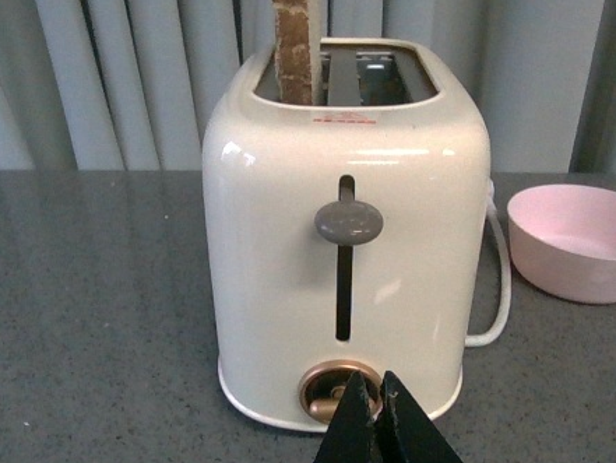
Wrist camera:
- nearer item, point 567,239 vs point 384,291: point 384,291
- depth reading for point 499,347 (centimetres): 34
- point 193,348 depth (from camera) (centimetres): 34
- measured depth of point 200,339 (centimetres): 35
